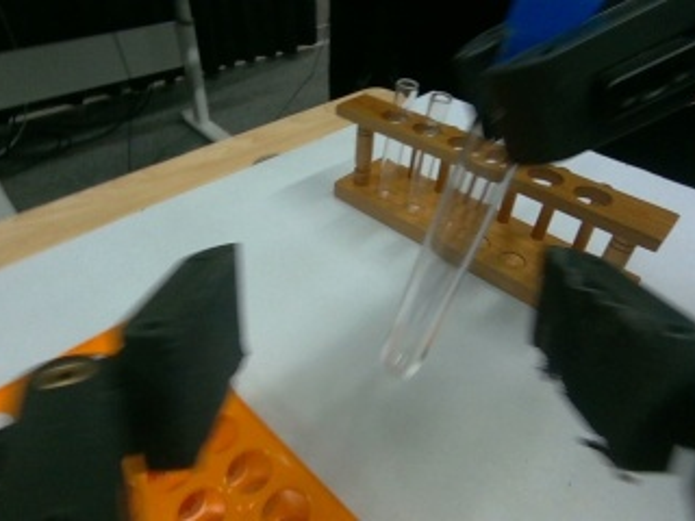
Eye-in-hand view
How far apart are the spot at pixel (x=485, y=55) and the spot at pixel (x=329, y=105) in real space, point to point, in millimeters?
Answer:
541
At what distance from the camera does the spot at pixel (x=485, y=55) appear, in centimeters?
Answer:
10.6
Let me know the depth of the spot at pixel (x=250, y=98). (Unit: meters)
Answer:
2.106
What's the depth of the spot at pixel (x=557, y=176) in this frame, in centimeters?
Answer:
29.9
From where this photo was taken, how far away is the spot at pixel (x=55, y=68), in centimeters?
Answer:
144.6
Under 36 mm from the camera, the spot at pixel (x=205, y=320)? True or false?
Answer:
False
